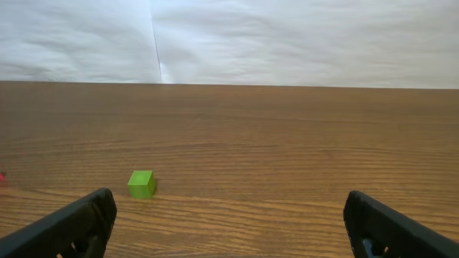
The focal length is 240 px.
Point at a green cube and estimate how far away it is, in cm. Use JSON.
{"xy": [142, 182], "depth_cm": 31.0}
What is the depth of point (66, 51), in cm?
61.9
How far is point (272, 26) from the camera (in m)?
0.547
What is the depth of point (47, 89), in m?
0.627
